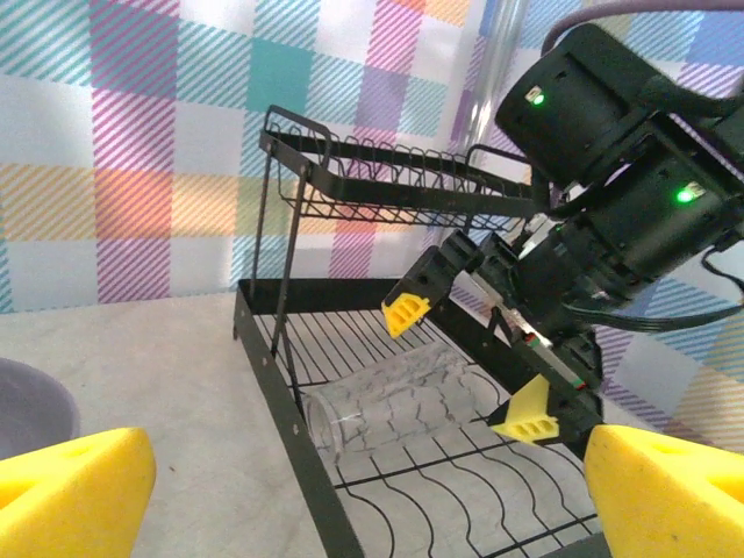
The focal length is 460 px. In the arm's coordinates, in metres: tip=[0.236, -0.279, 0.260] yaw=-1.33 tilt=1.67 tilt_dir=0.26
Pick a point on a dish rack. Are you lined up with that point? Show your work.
Dish rack: at (466, 493)
Going straight down, the gripper lands: below the image
Offset right in the image ~ 0.144 m
Offset up in the image ~ 0.241 m
Image right, in the arm's axes = (cos(yaw), sin(yaw)) = (cos(-1.33), sin(-1.33)) = (0.238, -0.971)
Image up, in the arm's axes = (-sin(yaw), cos(yaw)) = (0.971, 0.238)
Move = offset right * image right + offset up * image up = 0.144 * (0.238, -0.971) + 0.241 * (0.971, 0.238) = (0.268, -0.082) m
Goal = tip + move = (0.236, -0.279) + (0.268, -0.082) = (0.504, -0.361) m
Distance to move = sqrt(0.268**2 + (-0.082)**2) = 0.280 m
Lined up (within 0.02 m)? 0.280 >= 0.02, so no
